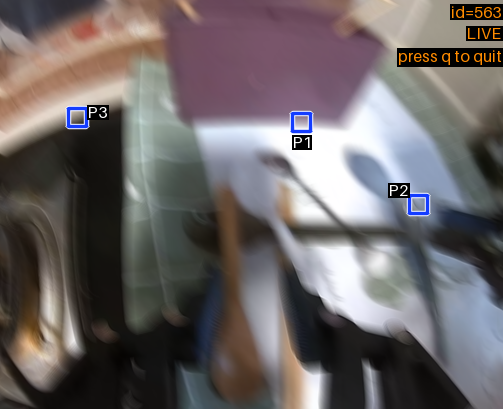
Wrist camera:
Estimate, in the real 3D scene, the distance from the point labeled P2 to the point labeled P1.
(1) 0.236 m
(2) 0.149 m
2
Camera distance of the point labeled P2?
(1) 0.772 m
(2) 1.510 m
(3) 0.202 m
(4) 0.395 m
3
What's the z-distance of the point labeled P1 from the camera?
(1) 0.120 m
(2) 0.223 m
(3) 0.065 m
2
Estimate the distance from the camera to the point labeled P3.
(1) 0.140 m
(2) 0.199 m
2
